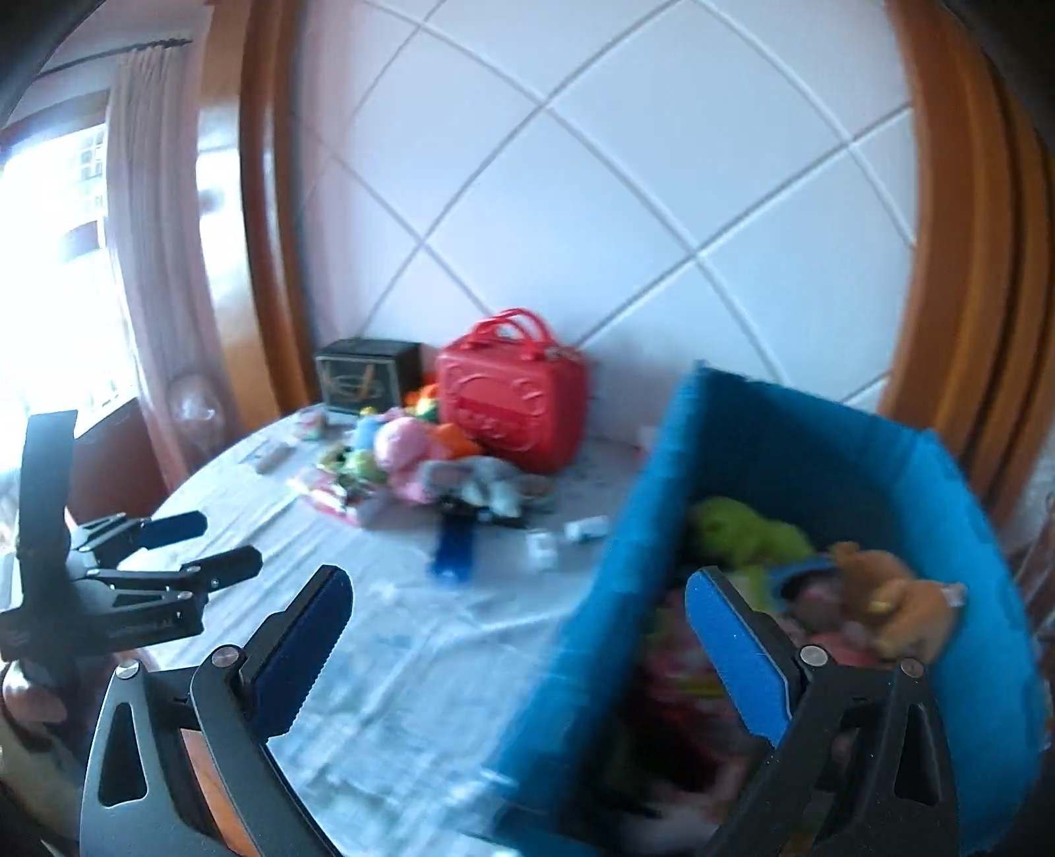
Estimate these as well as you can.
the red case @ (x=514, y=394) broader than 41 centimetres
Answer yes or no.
No.
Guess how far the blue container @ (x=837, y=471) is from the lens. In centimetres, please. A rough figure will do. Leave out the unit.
46
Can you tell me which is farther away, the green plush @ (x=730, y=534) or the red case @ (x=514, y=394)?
red case
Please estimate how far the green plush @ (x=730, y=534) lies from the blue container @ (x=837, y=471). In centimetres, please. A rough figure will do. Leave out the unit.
20
